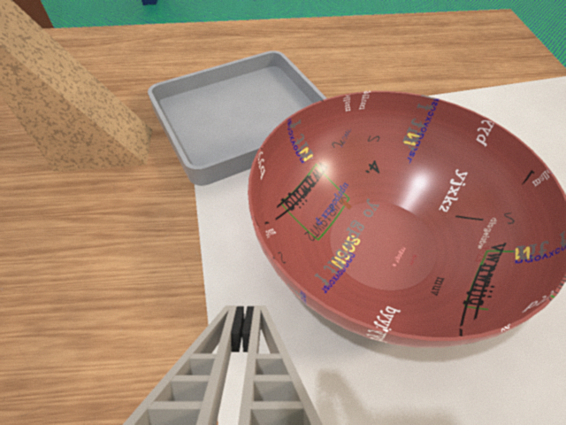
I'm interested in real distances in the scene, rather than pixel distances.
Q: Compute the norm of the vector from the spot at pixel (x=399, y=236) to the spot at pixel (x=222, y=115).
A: About 24 centimetres
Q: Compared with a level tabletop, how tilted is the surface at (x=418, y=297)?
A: About 28°
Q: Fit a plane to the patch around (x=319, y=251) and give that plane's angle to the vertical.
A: About 62°
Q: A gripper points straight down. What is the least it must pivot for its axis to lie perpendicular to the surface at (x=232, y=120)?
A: About 0°
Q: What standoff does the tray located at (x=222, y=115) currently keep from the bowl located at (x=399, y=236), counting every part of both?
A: About 4 centimetres
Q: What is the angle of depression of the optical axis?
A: About 53°
